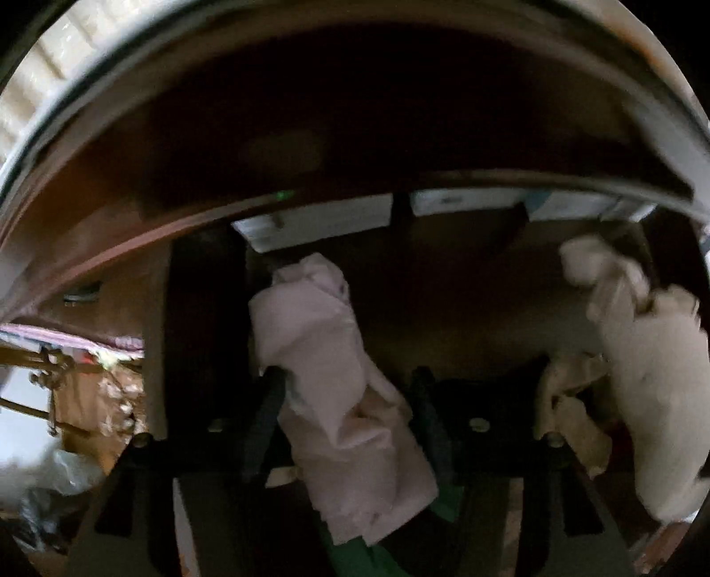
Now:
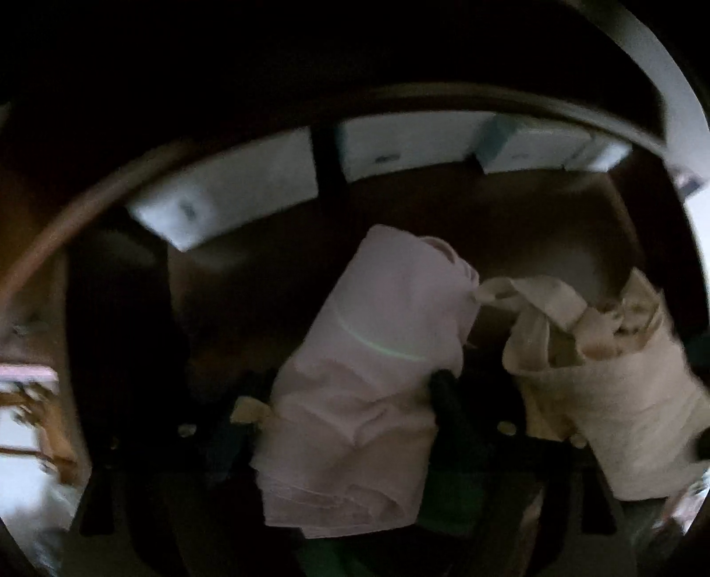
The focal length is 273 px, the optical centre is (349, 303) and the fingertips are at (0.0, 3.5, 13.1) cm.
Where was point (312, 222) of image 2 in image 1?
[381, 248]
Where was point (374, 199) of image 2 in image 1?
[434, 232]
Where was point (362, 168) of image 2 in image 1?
[429, 206]
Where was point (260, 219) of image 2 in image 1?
[336, 238]
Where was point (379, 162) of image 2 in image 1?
[443, 202]
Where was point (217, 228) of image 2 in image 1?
[297, 238]
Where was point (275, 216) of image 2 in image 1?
[350, 236]
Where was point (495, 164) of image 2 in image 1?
[539, 213]
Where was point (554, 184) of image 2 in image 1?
[588, 232]
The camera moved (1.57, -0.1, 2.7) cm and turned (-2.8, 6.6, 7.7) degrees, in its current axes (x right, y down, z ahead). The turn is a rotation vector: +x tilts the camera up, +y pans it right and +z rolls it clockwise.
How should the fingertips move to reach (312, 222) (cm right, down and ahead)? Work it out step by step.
In image 1: (381, 248)
Lens distortion: too large to triangulate
Depth ≈ 14.3 cm
Right of the camera ≈ -2.0 cm
Down from the camera ≈ -4.5 cm
Offset = (right, down, depth) - fingertips = (-2.0, -4.5, 14.3) - (0.0, 3.5, 13.1) = (-2.0, -8.0, 1.2) cm
Between the fingers? no
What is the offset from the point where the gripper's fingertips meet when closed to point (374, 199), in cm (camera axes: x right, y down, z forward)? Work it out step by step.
In image 1: (434, 232)
Lens distortion: too large to triangulate
Depth ≈ 14.6 cm
Right of the camera ≈ 1.4 cm
Down from the camera ≈ -5.9 cm
Offset = (right, down, depth) - fingertips = (1.4, -5.9, 14.6) - (0.0, 3.5, 13.1) = (1.4, -9.4, 1.5) cm
Between the fingers? no
